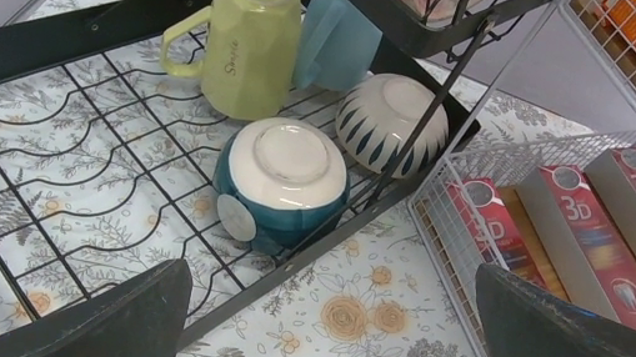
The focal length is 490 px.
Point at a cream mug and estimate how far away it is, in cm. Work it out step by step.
Position in the image: (253, 18)
Endpoints: (204, 9), (291, 75)
Size in the image = √((291 − 204)² + (75 − 9)²) = 109 px
Physical size ≈ 9.1 cm
Distance = focal length × physical size / size in the image = 490 × 9.1 / 109 = 40.9 cm
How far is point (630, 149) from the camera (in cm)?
55.7
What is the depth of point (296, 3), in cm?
39.5
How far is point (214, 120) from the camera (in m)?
0.458
